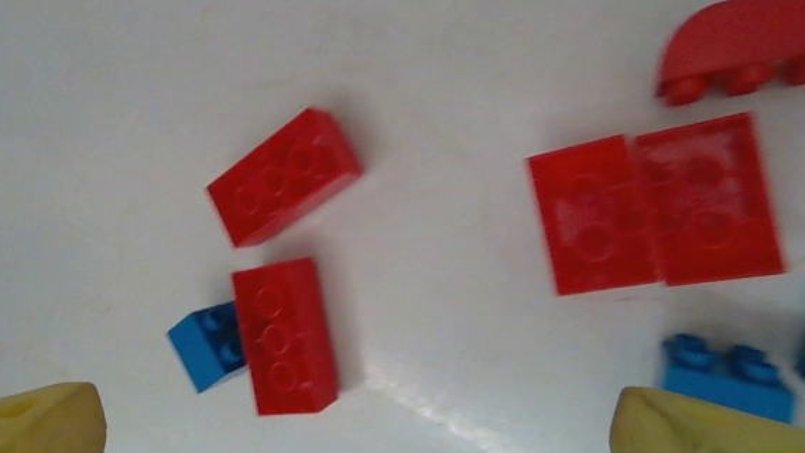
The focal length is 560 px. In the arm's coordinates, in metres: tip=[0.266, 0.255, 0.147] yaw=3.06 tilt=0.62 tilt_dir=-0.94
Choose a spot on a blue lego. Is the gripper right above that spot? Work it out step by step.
Blue lego: pixel (737, 380)
Where the gripper would land: (502, 298)
Gap right in the image ≈ 0.071 m
Gap up in the image ≈ -0.014 m
Image right, in the arm's axes = (cos(yaw), sin(yaw)) = (cos(3.06), sin(3.06)) = (-0.997, 0.082)
Image up, in the arm's axes = (-sin(yaw), cos(yaw)) = (-0.082, -0.997)
Move = gap right * image right + gap up * image up = 0.071 * (-0.997, 0.082) + (-0.014) * (-0.082, -0.997) = (-0.070, 0.020) m
New position = tip + move = (0.266, 0.255) + (-0.070, 0.020) = (0.196, 0.275) m
Length of the move = sqrt((-0.070)^2 + 0.020^2) = 0.073 m
Lined up (within 0.02 m)? 0.073 >= 0.02, so no
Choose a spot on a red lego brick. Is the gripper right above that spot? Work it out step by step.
Red lego brick: pixel (304, 164)
Where the gripper would land: (502, 298)
Gap right in the image ≈ -0.077 m
Gap up in the image ≈ 0.053 m
Image right, in the arm's axes = (cos(yaw), sin(yaw)) = (cos(3.06), sin(3.06)) = (-0.997, 0.082)
Image up, in the arm's axes = (-sin(yaw), cos(yaw)) = (-0.082, -0.997)
Move = gap right * image right + gap up * image up = -0.077 * (-0.997, 0.082) + 0.053 * (-0.082, -0.997) = (0.072, -0.059) m
New position = tip + move = (0.266, 0.255) + (0.072, -0.059) = (0.338, 0.196) m
Length of the move = sqrt(0.072^2 + (-0.059)^2) = 0.093 m
Lined up (within 0.02 m)? 0.093 >= 0.02, so no
